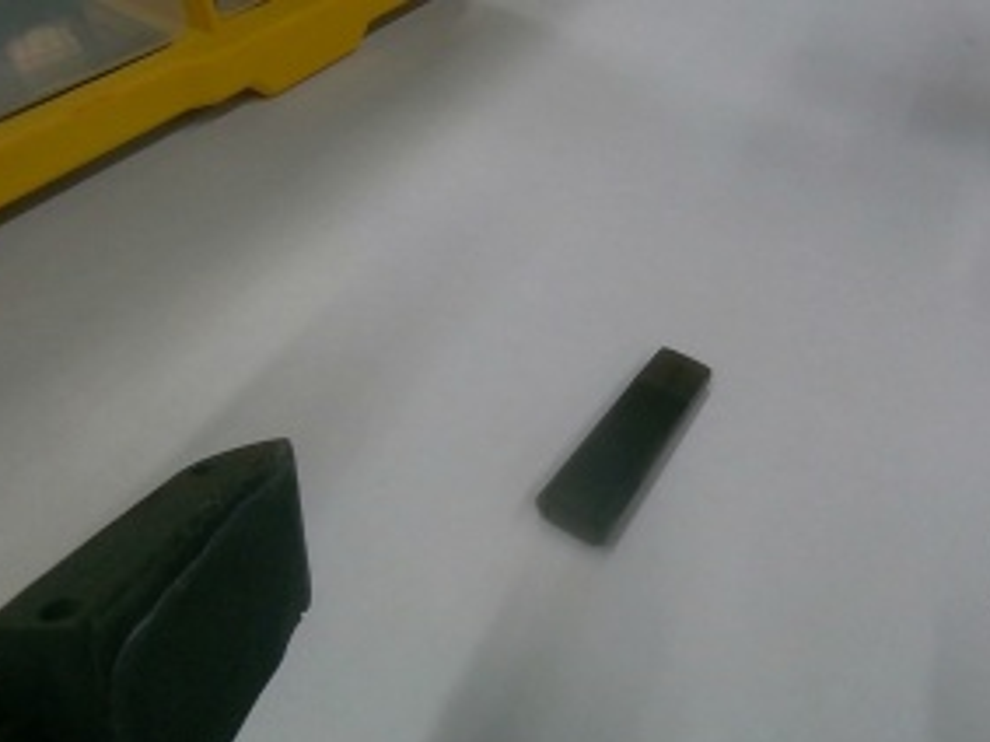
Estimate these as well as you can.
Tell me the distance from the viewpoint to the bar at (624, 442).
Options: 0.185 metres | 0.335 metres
0.185 metres
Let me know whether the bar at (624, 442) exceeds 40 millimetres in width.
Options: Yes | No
No
